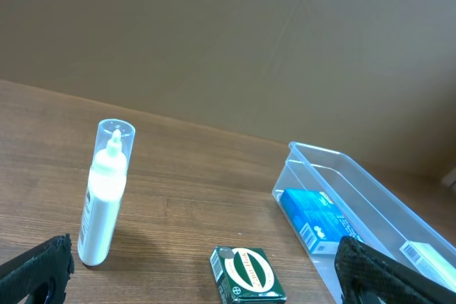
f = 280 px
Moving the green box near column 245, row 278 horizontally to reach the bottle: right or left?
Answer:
Left
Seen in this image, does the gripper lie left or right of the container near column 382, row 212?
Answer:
Left
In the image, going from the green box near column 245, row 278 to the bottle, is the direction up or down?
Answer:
Up
